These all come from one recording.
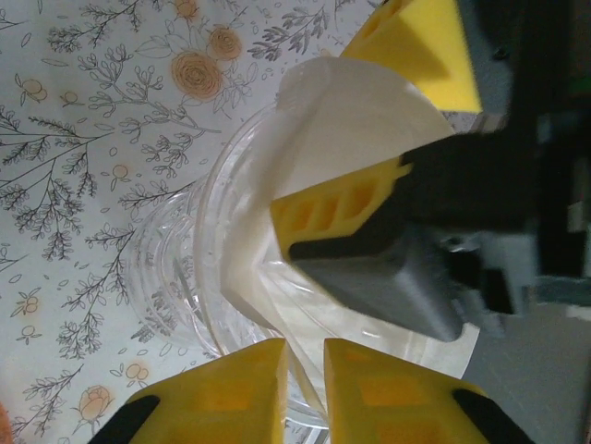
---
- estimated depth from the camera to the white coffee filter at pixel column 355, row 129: 11.9 centimetres
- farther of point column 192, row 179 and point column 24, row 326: point column 192, row 179
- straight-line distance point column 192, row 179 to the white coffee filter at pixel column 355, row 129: 17.6 centimetres
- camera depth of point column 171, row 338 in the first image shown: 24.5 centimetres
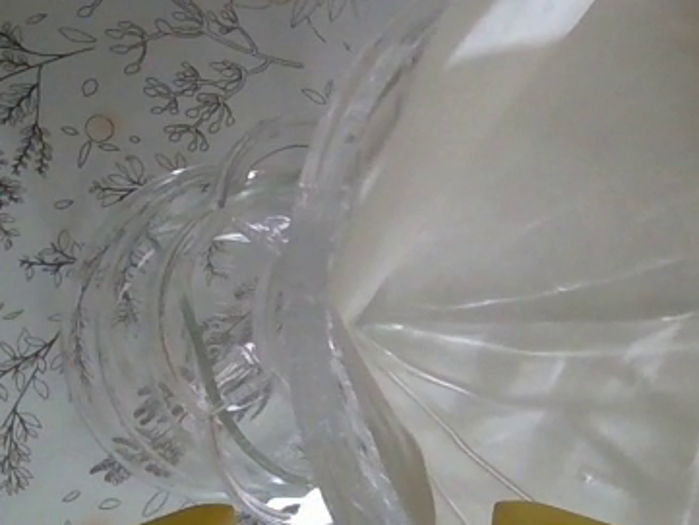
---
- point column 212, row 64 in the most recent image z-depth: 26.9 centimetres
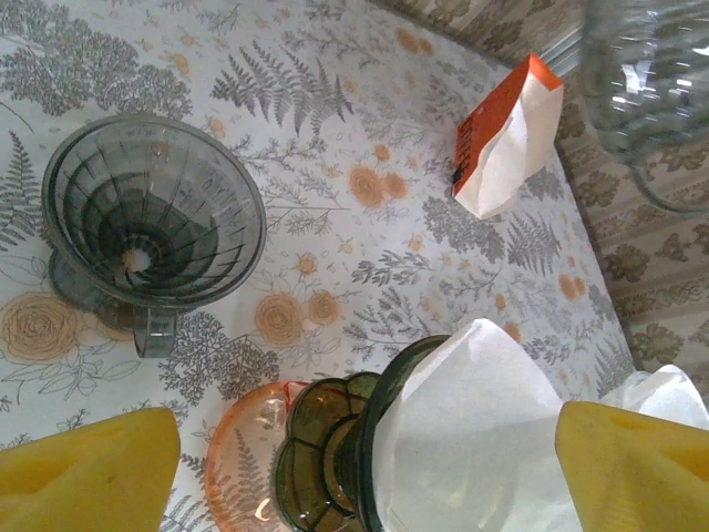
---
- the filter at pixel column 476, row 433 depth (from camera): 20.1 centimetres
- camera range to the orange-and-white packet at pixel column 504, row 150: 47.3 centimetres
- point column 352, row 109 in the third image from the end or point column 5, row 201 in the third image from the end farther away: point column 5, row 201 in the third image from the end
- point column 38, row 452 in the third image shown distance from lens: 7.1 centimetres
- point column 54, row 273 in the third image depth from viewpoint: 24.0 centimetres
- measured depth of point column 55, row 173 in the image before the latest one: 23.9 centimetres
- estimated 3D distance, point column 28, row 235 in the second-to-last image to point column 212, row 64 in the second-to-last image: 8.7 centimetres
